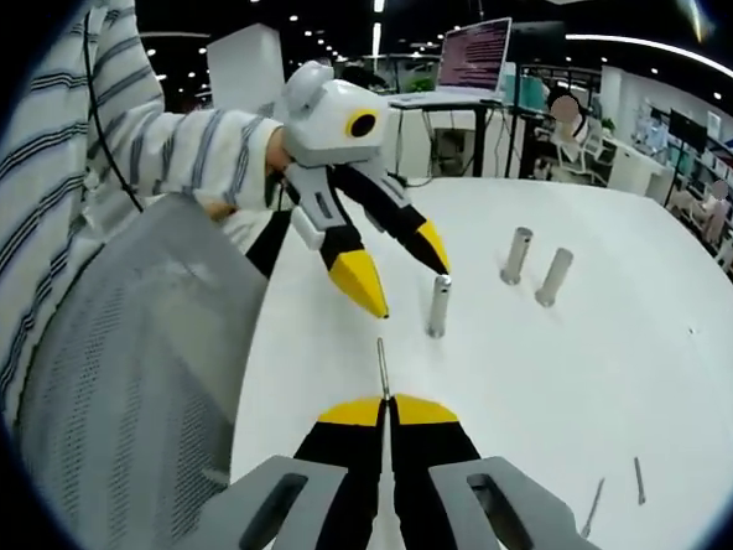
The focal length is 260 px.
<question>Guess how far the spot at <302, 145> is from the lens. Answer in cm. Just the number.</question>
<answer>17.3</answer>
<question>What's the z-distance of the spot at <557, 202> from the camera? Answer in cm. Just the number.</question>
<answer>42.0</answer>
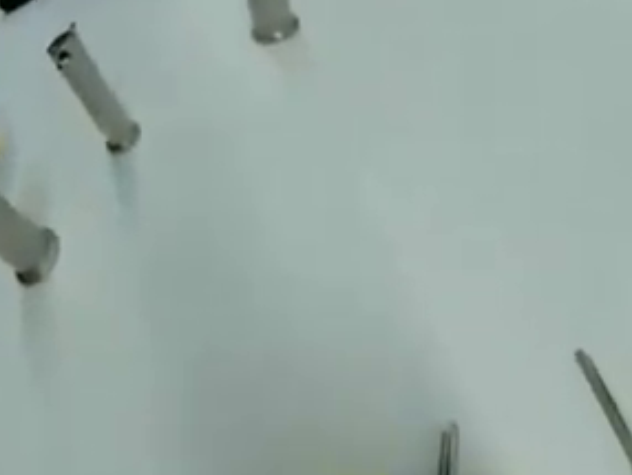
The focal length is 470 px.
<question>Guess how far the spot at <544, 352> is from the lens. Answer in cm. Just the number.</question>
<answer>12.9</answer>
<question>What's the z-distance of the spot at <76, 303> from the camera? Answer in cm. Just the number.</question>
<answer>17.2</answer>
